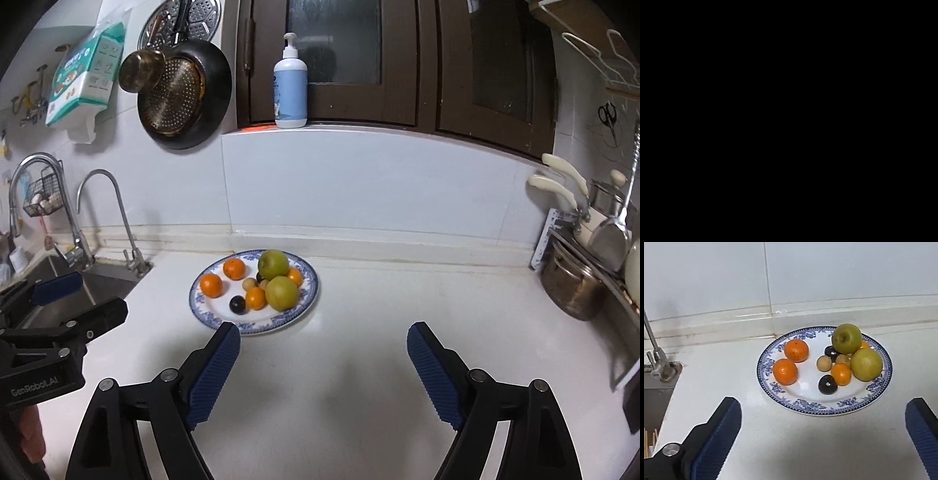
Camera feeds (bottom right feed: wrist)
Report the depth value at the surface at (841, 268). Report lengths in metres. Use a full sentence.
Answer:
The distance between the lens and the surface at (841, 268) is 0.422 m.
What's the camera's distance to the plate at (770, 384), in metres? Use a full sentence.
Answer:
The camera sees the plate at (770, 384) at a depth of 0.367 m.
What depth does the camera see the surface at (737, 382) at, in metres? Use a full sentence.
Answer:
Seen from the camera, the surface at (737, 382) lies at a depth of 0.389 m.
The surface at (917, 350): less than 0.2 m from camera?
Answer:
no
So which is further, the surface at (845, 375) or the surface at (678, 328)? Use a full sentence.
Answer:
Out of the surface at (845, 375) and the surface at (678, 328), the one further from the camera is the surface at (678, 328).
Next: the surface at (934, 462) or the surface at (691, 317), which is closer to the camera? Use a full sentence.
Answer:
Depth-wise, of the surface at (934, 462) and the surface at (691, 317), the nearer is the surface at (934, 462).
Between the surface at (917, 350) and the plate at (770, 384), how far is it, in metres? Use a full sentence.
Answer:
A string stretched from the plate at (770, 384) to the surface at (917, 350) would measure 0.271 m.
